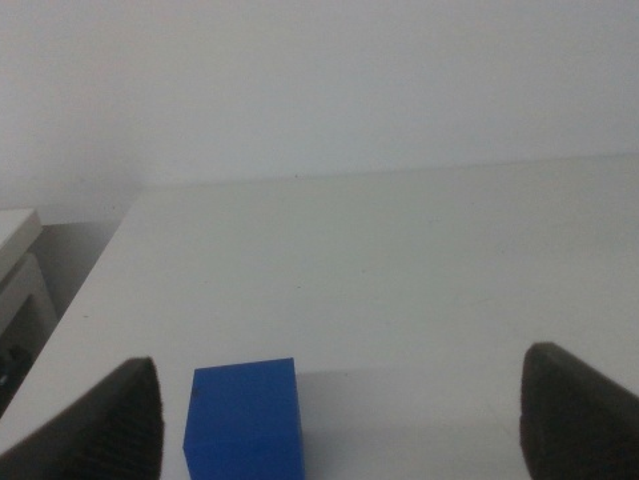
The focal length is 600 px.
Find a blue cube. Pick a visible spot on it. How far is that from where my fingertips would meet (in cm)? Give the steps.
Where the fingertips would meet: at (345, 398), depth ~ 11.9 cm
Blue cube: at (241, 432), depth ~ 27.2 cm
Forward = object depth - fingertip depth = 27.2 - 11.9 = 15.3 cm
Right of the fingertips ~ -4.2 cm
Down from the fingertips ~ 5.5 cm
Straight-line distance = sqrt(forward**2 + right**2 + down**2) = sqrt(15.3**2 + (-4.2)**2 + 5.5**2) = 16.8 cm
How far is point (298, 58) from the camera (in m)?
0.596
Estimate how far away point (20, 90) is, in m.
0.614
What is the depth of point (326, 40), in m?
0.588
